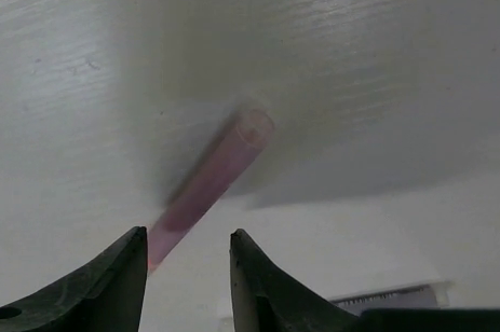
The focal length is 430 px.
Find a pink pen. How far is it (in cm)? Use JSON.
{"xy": [211, 181], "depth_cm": 14.5}
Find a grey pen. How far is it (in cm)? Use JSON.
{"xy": [389, 298], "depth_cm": 21.6}
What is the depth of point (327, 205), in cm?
16.1
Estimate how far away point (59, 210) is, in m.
0.163
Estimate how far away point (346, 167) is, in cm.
14.6
